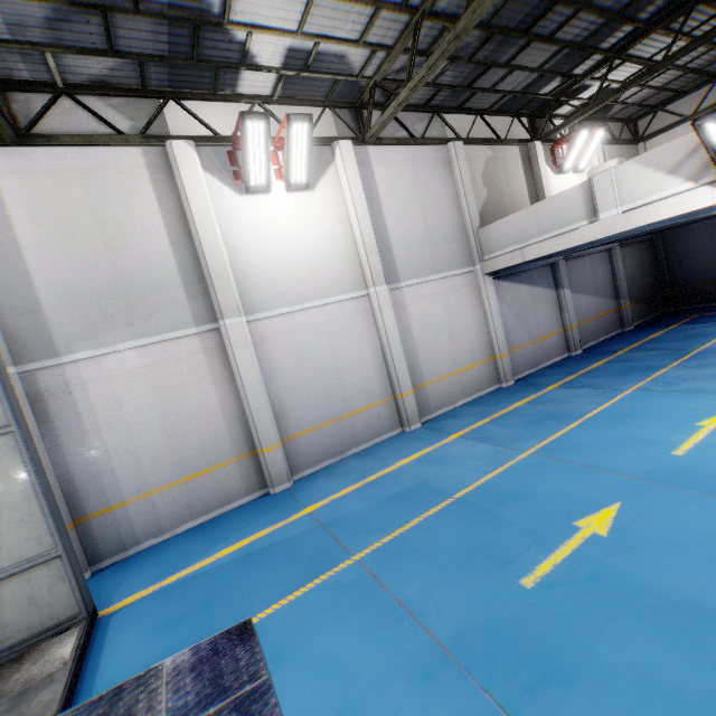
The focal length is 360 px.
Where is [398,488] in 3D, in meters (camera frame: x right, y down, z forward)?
(0.80, 2.56, 7.04)

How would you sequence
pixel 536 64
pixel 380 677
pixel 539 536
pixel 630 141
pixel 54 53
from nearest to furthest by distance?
pixel 380 677, pixel 539 536, pixel 54 53, pixel 536 64, pixel 630 141

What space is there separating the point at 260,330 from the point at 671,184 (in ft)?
29.8

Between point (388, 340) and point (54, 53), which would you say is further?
point (388, 340)

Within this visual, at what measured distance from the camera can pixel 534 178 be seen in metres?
13.2

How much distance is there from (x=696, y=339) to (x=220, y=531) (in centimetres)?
1507

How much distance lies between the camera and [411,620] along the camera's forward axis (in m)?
4.00

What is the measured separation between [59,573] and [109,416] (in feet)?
9.19

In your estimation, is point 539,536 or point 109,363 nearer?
point 539,536

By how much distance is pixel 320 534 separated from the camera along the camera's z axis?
6.16m

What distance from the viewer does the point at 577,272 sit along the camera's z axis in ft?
47.0

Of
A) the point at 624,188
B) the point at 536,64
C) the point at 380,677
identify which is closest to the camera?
the point at 380,677

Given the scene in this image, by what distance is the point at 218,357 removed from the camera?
8.02m

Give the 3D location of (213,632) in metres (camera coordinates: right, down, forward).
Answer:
(-1.85, 3.52, 4.58)

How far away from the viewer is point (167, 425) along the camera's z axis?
7523 mm

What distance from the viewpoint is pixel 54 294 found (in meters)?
6.72

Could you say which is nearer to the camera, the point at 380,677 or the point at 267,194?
the point at 380,677

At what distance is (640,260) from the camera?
16.6 meters

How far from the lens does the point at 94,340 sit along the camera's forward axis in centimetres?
699

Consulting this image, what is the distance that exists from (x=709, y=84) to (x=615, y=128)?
10.4ft

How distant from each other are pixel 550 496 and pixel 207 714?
200 inches

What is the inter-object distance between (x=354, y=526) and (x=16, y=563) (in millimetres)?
4790

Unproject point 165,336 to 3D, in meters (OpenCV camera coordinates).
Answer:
(-4.07, -0.46, 7.55)
